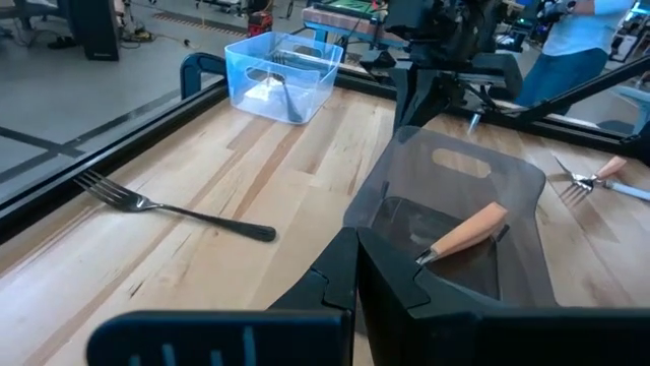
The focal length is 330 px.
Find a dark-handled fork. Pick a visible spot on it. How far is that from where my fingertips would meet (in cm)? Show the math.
Where the fingertips would meet: pixel (357, 243), depth ≈ 11.0 cm
Dark-handled fork: pixel (105, 189), depth ≈ 29.3 cm
Forward = object depth - fingertip depth = 29.3 - 11.0 = 18.3 cm
Right of the fingertips ≈ -21.0 cm
Down from the fingertips ≈ -1.6 cm
Total distance = sqrt(forward^2 + right^2 + down^2) = sqrt(18.3^2 + (-21.0)^2 + (-1.6)^2) = 27.9 cm
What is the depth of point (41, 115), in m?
2.031
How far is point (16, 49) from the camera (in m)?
2.789
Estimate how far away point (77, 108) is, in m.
2.180
